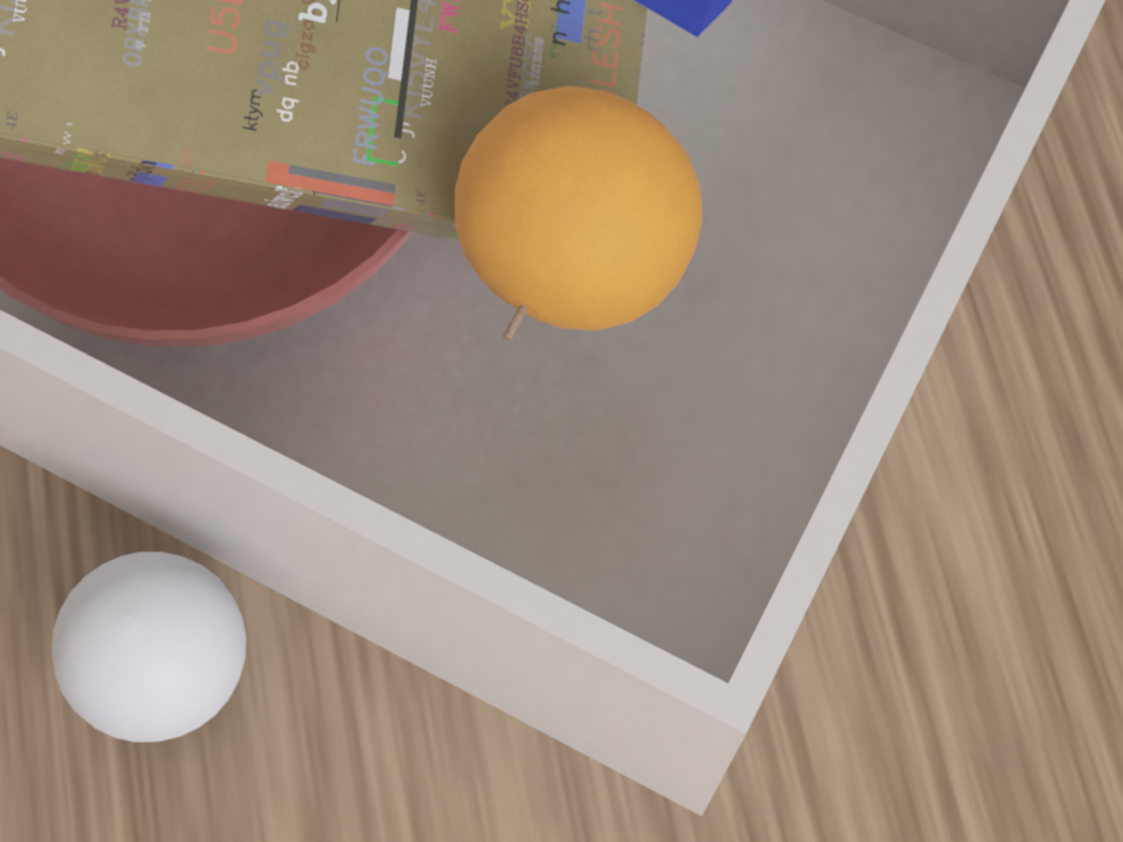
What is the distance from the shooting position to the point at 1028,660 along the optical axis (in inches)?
21.35

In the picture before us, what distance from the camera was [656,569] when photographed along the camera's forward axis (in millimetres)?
549

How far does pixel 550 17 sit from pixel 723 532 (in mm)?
173

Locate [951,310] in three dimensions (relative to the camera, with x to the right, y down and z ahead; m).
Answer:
(0.104, -0.030, 0.456)

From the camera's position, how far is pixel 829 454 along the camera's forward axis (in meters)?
0.565

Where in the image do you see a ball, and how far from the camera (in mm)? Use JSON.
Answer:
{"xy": [149, 646], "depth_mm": 484}

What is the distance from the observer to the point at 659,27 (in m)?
0.629

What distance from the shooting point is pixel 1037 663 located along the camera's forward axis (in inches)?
21.34

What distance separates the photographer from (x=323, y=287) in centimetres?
56.3

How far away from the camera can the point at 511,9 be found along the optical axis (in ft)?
1.683

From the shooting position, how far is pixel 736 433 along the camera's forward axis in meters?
0.568

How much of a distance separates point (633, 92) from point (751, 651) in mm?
193

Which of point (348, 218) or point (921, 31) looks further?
point (921, 31)

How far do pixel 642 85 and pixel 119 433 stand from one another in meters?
0.249

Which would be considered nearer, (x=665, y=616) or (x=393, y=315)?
(x=665, y=616)

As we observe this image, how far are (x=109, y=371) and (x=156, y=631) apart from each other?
8.3 cm

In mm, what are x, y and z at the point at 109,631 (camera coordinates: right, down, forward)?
(-129, 60, 484)

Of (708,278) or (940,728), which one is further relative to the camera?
(708,278)
